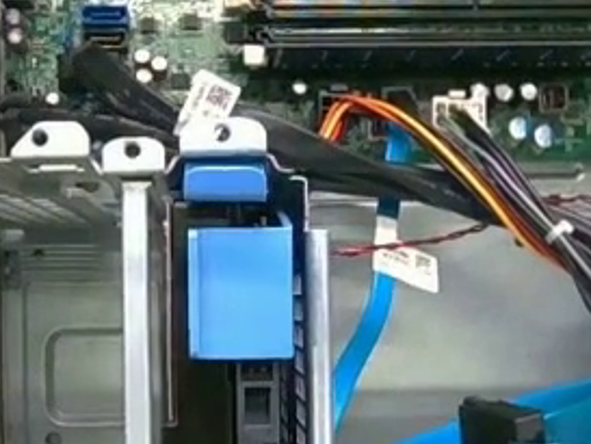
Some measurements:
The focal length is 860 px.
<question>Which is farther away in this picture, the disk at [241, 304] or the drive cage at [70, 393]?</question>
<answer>It would be the drive cage.</answer>
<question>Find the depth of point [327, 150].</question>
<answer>25.0 cm, roughly.</answer>
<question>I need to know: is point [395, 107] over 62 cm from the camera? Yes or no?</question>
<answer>no</answer>
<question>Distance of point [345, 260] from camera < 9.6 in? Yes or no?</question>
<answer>no</answer>
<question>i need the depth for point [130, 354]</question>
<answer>Approximately 16.9 cm.</answer>
